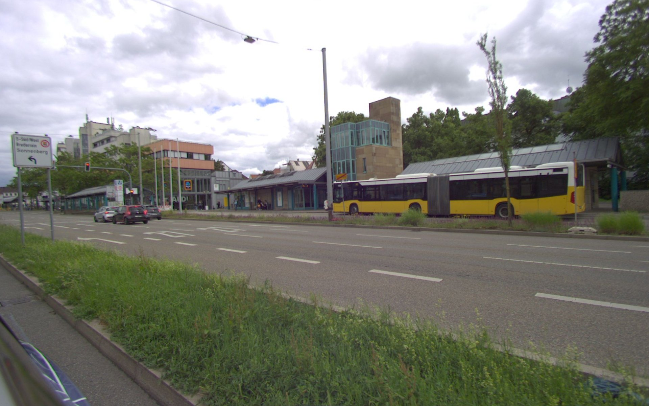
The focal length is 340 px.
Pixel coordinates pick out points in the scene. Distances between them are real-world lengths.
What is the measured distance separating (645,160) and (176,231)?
142 feet

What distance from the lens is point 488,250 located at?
896 cm

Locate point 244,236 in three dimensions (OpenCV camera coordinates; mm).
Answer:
(-3014, 1347, 13620)

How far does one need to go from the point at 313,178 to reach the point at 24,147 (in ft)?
92.2

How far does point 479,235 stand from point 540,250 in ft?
12.0

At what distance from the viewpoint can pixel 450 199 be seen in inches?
872

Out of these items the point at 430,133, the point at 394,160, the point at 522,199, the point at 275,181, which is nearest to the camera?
the point at 522,199

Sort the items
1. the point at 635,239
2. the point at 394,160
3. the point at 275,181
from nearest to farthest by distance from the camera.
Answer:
the point at 635,239, the point at 394,160, the point at 275,181

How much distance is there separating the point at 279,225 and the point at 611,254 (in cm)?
1500

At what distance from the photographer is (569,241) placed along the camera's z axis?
10465 mm

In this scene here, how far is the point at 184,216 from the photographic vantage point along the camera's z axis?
3253cm

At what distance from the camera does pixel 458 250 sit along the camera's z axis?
8.99m

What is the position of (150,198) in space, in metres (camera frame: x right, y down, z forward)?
(-33.74, -0.66, 67.17)

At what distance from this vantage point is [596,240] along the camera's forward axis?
1039 centimetres

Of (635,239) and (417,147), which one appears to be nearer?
(635,239)

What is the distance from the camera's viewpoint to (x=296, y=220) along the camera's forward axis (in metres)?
22.3

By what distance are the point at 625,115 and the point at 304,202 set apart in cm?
2790

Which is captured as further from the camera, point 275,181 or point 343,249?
point 275,181

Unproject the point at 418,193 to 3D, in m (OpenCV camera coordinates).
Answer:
(7.15, -0.58, 24.22)

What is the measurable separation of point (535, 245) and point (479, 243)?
1442 mm

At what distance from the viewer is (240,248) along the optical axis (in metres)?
9.82

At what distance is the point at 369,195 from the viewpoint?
1165 inches

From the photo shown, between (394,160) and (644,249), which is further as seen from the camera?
(394,160)
